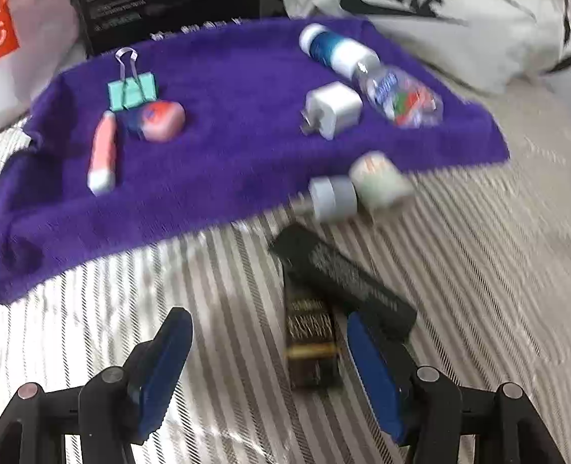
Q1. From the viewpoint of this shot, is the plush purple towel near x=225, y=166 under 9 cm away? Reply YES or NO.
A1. NO.

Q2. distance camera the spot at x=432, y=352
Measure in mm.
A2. 134 mm.

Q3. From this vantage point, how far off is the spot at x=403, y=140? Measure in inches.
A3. 6.6 in.

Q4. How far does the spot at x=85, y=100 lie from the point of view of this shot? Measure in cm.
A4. 22.9 cm.

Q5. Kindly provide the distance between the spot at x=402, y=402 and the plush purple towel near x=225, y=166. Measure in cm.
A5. 12.5 cm.

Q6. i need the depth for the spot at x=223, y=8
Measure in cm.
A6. 28.8 cm.

